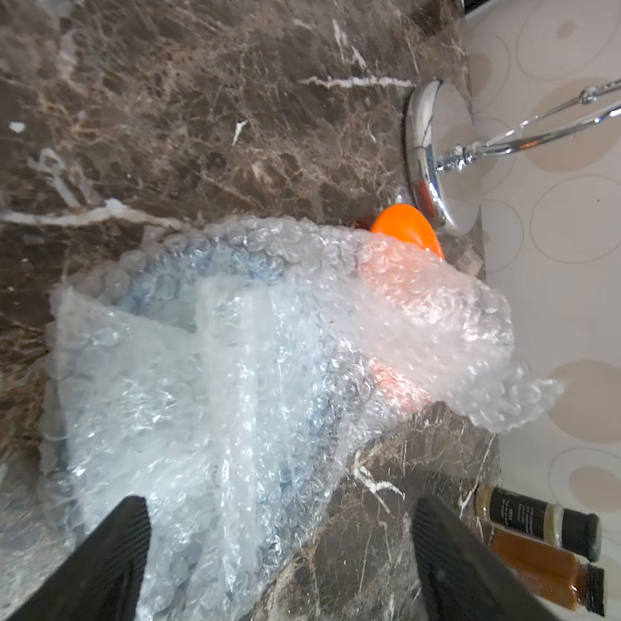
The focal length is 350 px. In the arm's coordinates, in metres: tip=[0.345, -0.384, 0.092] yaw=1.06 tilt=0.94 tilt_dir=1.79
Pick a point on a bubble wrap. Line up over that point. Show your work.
Bubble wrap: at (172, 430)
Going straight down, the gripper lands at: (181, 471)
Offset right in the picture ~ -0.004 m
Offset up in the picture ~ 0.015 m
Picture right, in the arm's axes = (cos(yaw), sin(yaw)) = (cos(1.06), sin(1.06)) = (0.489, 0.872)
Picture up, in the arm's axes = (-sin(yaw), cos(yaw)) = (-0.872, 0.489)
Move = offset right * picture right + offset up * picture up = -0.004 * (0.489, 0.872) + 0.015 * (-0.872, 0.489) = (-0.015, 0.004) m
Target = tip + move = (0.345, -0.384) + (-0.015, 0.004) = (0.330, -0.380) m
Length of the move = sqrt((-0.015)**2 + 0.004**2) = 0.016 m
Lined up to begin with (within 0.02 m)? 0.016 < 0.02, so yes
